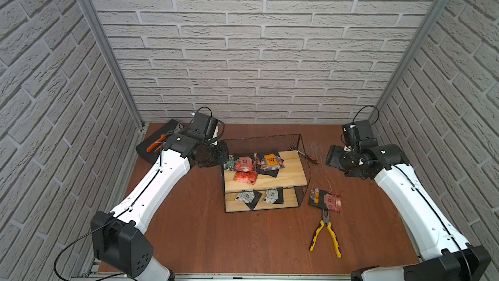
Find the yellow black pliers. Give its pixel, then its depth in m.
(325, 213), 0.923 m
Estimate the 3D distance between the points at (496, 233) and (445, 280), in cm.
42.1
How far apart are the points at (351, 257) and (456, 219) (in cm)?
34.1
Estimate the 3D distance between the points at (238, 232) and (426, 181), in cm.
71.2
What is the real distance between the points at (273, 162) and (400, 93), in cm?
65.7
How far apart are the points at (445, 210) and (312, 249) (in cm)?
45.4
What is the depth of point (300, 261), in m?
0.824
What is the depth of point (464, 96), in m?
0.724
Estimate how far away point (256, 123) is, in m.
1.261
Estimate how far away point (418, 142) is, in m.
0.913
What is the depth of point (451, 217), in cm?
77.1
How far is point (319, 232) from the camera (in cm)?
87.8
